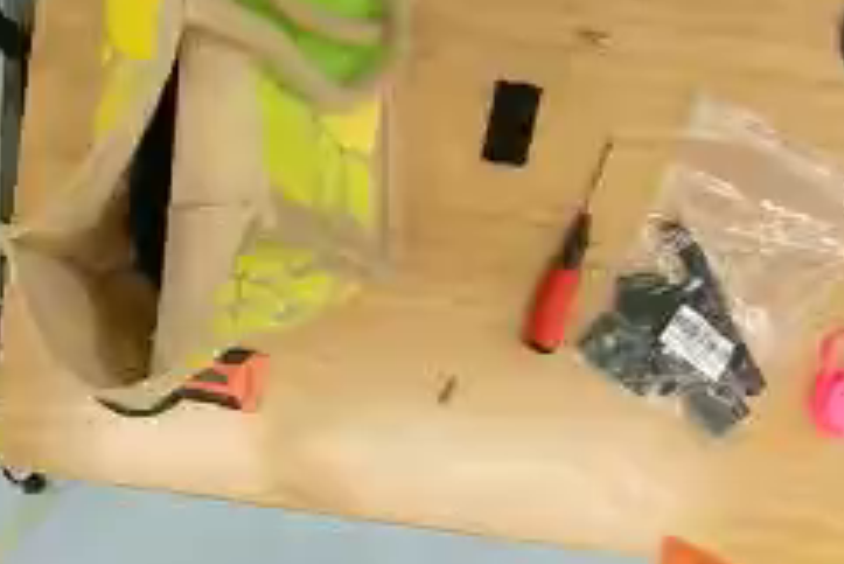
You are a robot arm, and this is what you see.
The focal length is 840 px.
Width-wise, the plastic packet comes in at 15 cm.
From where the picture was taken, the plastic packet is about 63 cm away.
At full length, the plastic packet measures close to 21 cm.
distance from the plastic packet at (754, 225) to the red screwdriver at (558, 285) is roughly 16 cm
